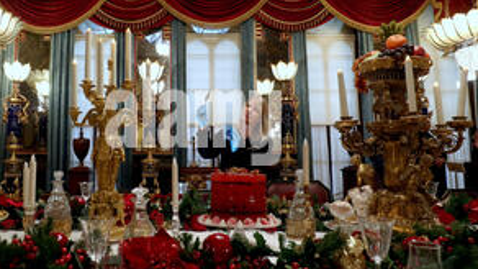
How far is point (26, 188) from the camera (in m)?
1.461
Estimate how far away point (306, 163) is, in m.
1.417
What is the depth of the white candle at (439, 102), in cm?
142.4
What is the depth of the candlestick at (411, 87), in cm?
130.1
